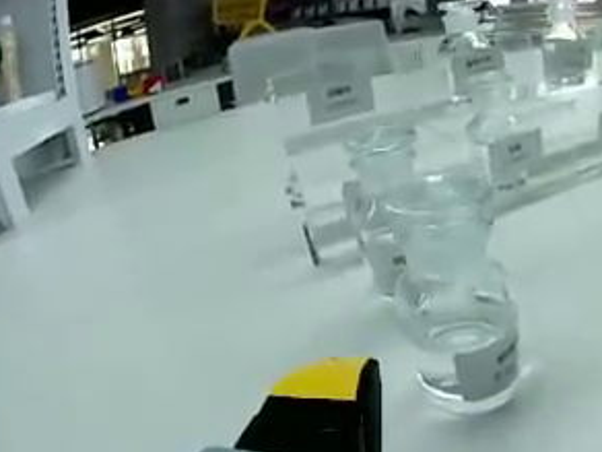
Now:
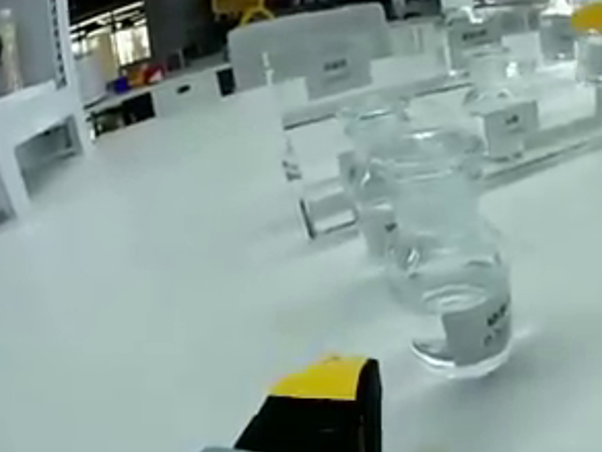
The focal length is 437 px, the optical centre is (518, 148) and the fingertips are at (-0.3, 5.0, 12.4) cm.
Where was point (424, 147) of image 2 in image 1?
[435, 193]
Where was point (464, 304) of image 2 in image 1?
[474, 344]
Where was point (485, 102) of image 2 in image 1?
[489, 130]
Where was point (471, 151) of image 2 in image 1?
[482, 199]
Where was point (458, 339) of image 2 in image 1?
[468, 377]
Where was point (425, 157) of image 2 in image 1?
[437, 206]
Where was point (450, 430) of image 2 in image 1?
out of view
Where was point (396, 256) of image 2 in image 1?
[405, 293]
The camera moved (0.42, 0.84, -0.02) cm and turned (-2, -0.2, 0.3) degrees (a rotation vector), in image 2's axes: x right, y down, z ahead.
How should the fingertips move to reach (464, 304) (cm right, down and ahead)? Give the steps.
Same point in image 1: (474, 344)
Lens distortion: too large to triangulate
Estimated depth ≈ 14.2 cm
Right of the camera ≈ -1.8 cm
Down from the camera ≈ 5.3 cm
Offset = (right, down, depth) - fingertips = (-1.8, 5.3, 14.2) - (-0.3, 5.0, 12.4) = (-1.5, 0.3, 1.8) cm
Would the fingertips close on that exact spot? no
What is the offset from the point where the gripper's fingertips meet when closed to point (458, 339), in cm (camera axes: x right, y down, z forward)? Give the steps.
Same point in image 1: (468, 377)
Lens distortion: too large to triangulate
Estimated depth ≈ 14.4 cm
Right of the camera ≈ -2.1 cm
Down from the camera ≈ 6.8 cm
Offset = (right, down, depth) - fingertips = (-2.1, 6.8, 14.4) - (-0.3, 5.0, 12.4) = (-1.8, 1.8, 2.0) cm
Would the fingertips close on that exact spot? no
